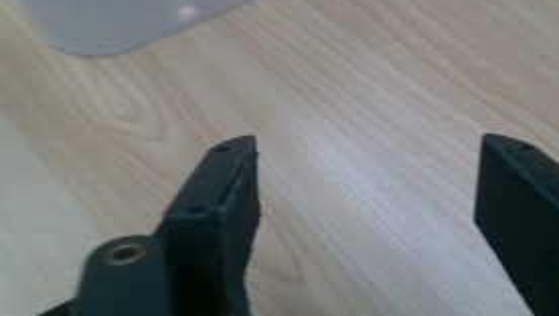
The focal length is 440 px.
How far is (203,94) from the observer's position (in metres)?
0.19

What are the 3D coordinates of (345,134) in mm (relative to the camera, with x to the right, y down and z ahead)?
(27, -10, 180)

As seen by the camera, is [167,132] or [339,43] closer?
[167,132]

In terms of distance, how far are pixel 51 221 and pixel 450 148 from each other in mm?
151

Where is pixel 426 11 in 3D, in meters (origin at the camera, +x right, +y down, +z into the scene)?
(0.076, -0.076, 0.216)

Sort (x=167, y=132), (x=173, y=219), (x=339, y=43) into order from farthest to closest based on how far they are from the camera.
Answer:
(x=339, y=43) → (x=167, y=132) → (x=173, y=219)

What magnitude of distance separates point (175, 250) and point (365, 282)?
97 millimetres

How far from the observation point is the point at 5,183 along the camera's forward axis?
16.3 cm

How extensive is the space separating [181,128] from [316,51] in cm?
7.0

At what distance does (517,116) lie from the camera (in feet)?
0.62

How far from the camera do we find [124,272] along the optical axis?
6.6 centimetres

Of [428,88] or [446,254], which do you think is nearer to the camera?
[446,254]

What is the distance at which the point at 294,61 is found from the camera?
0.20m

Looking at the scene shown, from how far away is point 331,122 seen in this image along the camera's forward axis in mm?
182

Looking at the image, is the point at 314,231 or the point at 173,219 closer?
the point at 173,219

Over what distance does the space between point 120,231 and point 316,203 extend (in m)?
0.07

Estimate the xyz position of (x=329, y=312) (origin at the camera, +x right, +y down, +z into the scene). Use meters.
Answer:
(0.017, 0.051, 0.148)

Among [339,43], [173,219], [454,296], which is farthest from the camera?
[339,43]

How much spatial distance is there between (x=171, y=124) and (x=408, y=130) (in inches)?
3.80

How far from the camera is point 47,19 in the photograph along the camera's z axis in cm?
17.7

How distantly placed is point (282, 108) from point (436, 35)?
0.09 meters

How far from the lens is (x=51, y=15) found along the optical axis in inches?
6.86

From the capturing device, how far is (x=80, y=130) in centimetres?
17.5
